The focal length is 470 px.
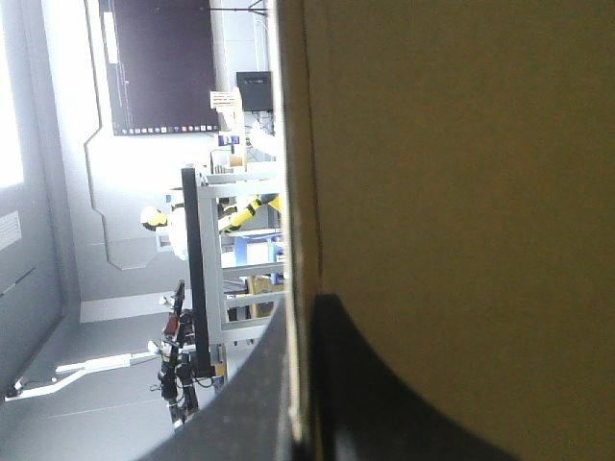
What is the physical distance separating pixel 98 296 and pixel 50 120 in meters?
1.651

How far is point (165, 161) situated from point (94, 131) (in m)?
0.656

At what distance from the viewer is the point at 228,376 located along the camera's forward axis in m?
1.737

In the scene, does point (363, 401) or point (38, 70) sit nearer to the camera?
point (363, 401)

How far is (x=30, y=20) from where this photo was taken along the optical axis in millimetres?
4068

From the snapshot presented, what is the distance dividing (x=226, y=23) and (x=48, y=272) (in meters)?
2.750

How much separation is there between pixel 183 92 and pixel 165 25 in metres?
0.598

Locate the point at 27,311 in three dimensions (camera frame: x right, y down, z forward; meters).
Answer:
(-2.201, 0.837, 3.827)

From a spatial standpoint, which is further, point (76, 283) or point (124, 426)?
point (76, 283)

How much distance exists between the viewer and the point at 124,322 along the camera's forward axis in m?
4.539

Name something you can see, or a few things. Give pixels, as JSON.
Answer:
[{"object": "board", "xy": [461, 173]}]

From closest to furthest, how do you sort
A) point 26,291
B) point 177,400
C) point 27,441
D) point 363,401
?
point 363,401, point 177,400, point 27,441, point 26,291

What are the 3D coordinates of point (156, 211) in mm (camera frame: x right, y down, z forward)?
(-996, 33, 3218)

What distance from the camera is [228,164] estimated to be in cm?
425.1

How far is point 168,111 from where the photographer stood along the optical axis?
173.04 inches

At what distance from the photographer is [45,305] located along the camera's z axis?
4.118 m

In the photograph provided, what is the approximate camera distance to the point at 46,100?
4.162 m

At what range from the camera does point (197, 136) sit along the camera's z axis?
4.507 m
